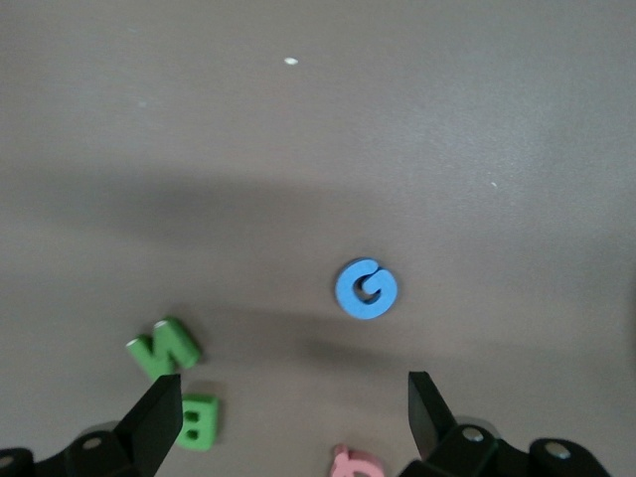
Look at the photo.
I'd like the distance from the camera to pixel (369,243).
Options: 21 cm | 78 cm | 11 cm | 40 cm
21 cm
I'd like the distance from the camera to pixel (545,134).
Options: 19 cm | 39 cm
19 cm
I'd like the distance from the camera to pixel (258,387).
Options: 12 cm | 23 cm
23 cm
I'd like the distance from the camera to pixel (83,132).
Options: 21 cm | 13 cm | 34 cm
21 cm
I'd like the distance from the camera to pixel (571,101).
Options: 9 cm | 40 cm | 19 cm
19 cm
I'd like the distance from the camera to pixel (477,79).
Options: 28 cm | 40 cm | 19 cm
19 cm
